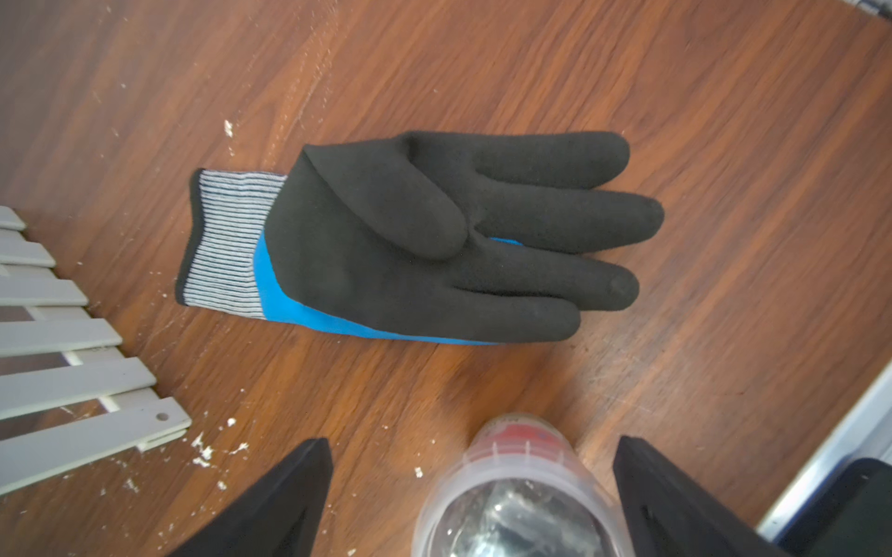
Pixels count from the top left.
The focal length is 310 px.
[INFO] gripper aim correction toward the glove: 0.029 m to the left / 0.038 m up
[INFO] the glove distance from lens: 0.151 m
